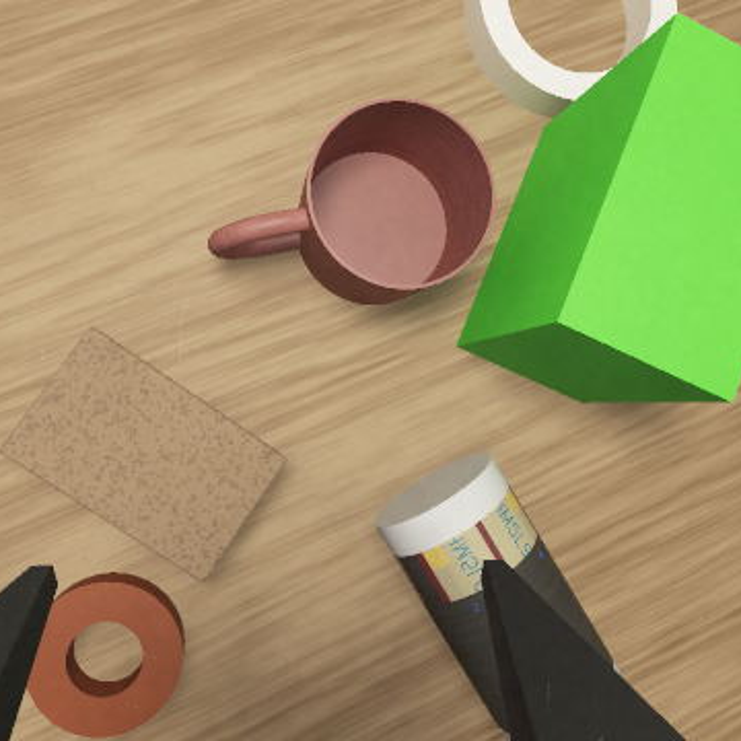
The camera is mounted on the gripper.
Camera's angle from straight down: 11 deg
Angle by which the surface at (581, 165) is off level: 90 deg
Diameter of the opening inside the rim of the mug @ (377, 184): 76mm
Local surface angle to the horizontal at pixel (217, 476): 0 deg
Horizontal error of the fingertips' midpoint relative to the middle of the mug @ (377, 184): 132mm
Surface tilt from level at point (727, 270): 0 deg
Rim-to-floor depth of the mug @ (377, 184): 60mm
